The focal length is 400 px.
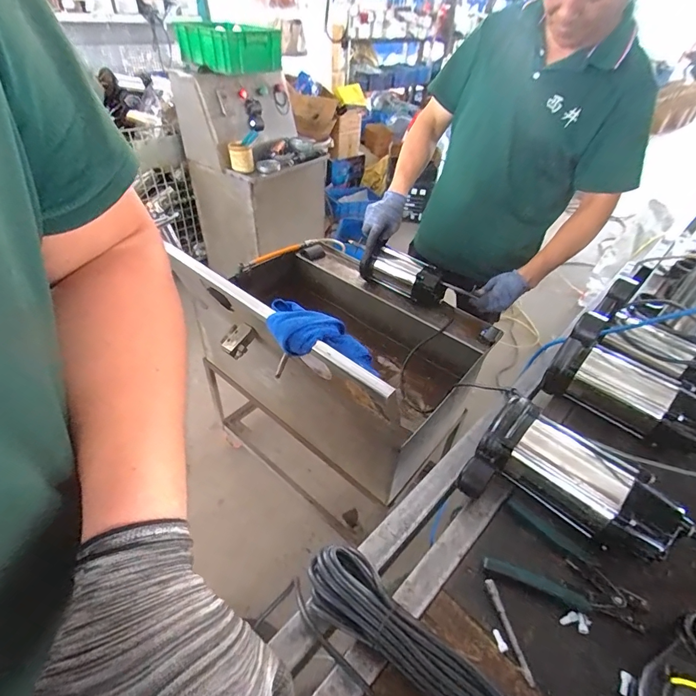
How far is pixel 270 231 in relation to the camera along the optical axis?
1.790m

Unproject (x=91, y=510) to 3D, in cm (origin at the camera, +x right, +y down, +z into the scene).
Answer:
(-15.4, 9.8, 24.0)

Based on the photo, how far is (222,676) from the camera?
0.664 feet

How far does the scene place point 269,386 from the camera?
1021 mm

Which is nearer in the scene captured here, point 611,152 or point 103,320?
point 103,320

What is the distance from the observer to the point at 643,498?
1.607 ft

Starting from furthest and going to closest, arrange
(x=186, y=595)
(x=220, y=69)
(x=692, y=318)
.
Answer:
(x=220, y=69)
(x=692, y=318)
(x=186, y=595)

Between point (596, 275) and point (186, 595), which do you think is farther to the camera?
point (596, 275)

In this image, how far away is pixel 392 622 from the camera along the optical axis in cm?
41.2

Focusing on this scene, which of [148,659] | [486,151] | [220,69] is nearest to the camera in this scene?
[148,659]

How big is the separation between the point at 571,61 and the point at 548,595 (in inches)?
37.28

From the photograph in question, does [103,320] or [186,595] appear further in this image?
[103,320]

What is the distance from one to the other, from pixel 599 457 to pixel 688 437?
20.8 centimetres

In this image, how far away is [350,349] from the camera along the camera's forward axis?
65.5 cm

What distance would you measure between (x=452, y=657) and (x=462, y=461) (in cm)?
26.3

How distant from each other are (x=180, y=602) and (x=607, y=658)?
474 millimetres

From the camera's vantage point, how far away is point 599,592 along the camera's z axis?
1.564 ft

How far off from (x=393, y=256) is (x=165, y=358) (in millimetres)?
904

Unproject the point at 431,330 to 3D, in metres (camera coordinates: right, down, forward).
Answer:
(0.223, -0.046, 1.074)

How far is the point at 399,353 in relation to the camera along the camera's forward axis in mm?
1191

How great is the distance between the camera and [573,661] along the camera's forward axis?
438 millimetres

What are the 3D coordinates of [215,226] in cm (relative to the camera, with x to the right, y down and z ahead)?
(-65.7, -60.1, 198.6)

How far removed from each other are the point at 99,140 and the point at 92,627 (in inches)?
11.10
